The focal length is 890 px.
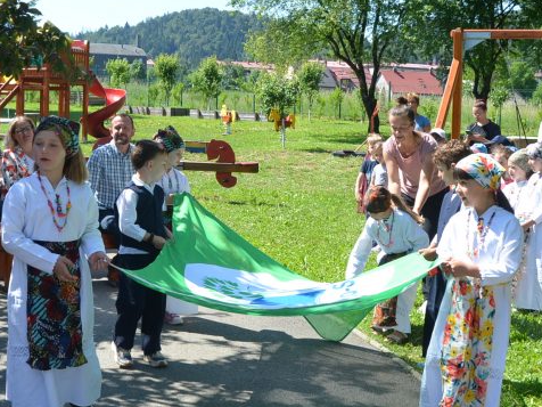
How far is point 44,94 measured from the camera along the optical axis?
2454 centimetres

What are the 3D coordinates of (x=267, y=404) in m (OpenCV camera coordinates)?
(-0.03, 1.47, 6.59)

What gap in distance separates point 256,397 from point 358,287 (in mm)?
1123

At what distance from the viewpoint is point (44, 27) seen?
7.42 metres

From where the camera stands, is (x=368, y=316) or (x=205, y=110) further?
(x=205, y=110)

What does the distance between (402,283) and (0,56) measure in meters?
3.81

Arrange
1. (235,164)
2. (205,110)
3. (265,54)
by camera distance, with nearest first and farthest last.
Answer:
1. (235,164)
2. (265,54)
3. (205,110)

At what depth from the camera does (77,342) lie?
5.53 metres

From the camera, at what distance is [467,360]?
562 centimetres

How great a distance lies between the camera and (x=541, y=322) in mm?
8837

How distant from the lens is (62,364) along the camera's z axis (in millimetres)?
5440

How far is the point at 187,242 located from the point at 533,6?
30.2 metres

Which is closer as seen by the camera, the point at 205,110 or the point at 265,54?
the point at 265,54

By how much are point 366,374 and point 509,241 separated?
2.26 m

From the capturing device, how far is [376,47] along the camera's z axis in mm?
37459

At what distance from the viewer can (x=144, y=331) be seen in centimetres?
741

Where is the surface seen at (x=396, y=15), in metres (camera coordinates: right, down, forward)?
(5.21, -7.80, 37.12)

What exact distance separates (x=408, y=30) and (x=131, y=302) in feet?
103

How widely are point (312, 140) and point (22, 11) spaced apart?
2759cm

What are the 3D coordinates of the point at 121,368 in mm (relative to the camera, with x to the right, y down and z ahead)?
(-1213, 1335, 7228)

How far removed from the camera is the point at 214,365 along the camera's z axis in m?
7.43

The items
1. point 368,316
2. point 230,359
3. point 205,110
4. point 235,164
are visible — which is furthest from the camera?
point 205,110

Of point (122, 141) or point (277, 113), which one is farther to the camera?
point (277, 113)
